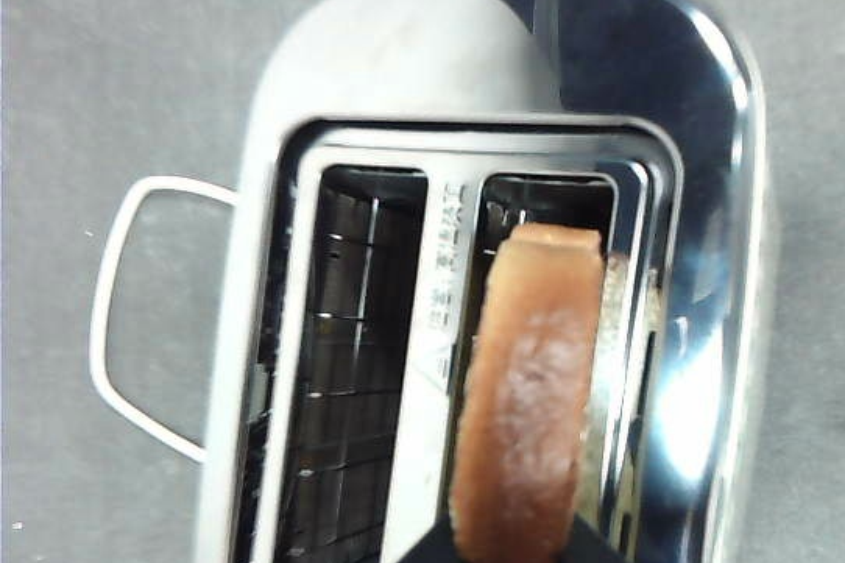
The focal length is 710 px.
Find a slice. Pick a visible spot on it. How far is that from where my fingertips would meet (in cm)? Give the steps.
Where the fingertips would meet: at (516, 529), depth ≈ 12.3 cm
Slice: at (523, 375), depth ≈ 9.3 cm
Ahead = object depth - fingertip depth = 9.3 - 12.3 = -3.0 cm
Right of the fingertips ≈ 0.1 cm
Down from the fingertips ≈ -2.8 cm
Straight-line distance = √(ahead² + right² + down²) = √((-3.0)² + 0.1² + (-2.8)²) = 4.1 cm
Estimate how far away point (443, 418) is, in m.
0.188
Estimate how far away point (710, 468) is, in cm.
17.4
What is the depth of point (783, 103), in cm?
33.4
